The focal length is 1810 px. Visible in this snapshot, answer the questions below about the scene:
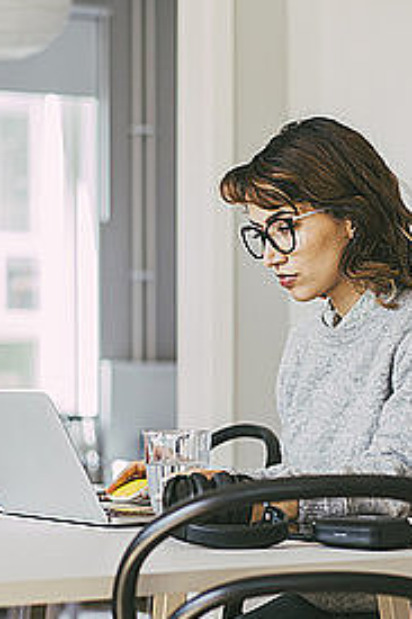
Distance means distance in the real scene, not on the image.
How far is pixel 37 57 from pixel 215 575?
6.13 m

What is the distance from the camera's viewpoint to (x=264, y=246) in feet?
8.74

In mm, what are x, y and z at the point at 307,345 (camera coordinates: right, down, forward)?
(160, 57, 2859)

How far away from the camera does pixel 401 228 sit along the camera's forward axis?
2.67m

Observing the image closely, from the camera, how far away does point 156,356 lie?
26.0 ft

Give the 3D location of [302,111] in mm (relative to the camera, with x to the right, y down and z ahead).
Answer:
(230, -472, 4319)

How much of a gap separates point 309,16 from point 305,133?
169 centimetres

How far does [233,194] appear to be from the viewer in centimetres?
267

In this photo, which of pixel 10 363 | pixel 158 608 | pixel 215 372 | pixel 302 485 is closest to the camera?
pixel 302 485

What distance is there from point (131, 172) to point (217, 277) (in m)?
3.76

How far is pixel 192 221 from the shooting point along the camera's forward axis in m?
4.32

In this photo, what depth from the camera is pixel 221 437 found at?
3.15 meters

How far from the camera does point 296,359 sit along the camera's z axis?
288cm

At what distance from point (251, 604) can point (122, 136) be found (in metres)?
4.03

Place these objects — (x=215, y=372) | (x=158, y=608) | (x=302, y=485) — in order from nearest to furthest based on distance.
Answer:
1. (x=302, y=485)
2. (x=158, y=608)
3. (x=215, y=372)

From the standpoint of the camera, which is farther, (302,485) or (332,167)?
(332,167)

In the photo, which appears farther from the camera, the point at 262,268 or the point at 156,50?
the point at 156,50

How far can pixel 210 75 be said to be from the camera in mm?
4275

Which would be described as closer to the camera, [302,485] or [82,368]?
[302,485]

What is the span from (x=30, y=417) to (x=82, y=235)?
5695 mm

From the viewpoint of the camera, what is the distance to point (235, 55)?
14.1 ft

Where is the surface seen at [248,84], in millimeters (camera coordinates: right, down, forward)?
(102, -536, 4312)

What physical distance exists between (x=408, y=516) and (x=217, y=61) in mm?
2105
